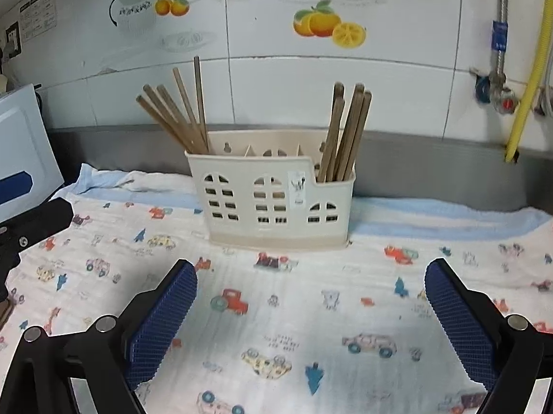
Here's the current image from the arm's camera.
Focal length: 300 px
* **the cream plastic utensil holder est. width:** 187 mm
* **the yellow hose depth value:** 298 mm
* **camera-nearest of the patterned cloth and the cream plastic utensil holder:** the patterned cloth
